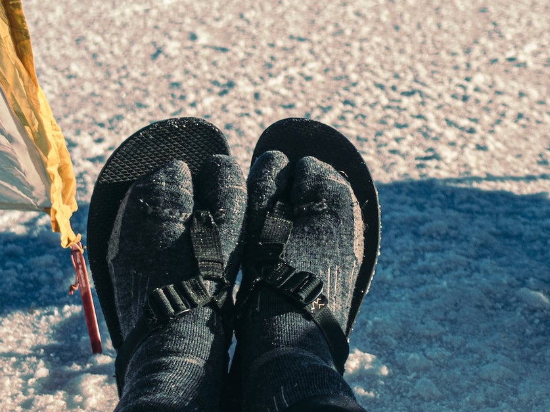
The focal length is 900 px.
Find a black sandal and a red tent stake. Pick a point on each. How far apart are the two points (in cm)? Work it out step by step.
Black sandal: pixel (296, 278), depth ≈ 66.4 cm
Red tent stake: pixel (87, 294), depth ≈ 72.3 cm
Offset in the image plane ≈ 17.6 cm
Depth offset = 72.3 - 66.4 = 5.9 cm
Distance = sqrt(offset in the image plane^2 + depth offset^2) = sqrt(17.6^2 + 5.9^2) = 18.6 cm
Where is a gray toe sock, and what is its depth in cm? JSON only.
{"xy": [272, 319], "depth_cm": 64.5}
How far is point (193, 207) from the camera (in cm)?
73.0
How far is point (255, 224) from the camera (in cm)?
73.6
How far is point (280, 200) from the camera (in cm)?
76.0
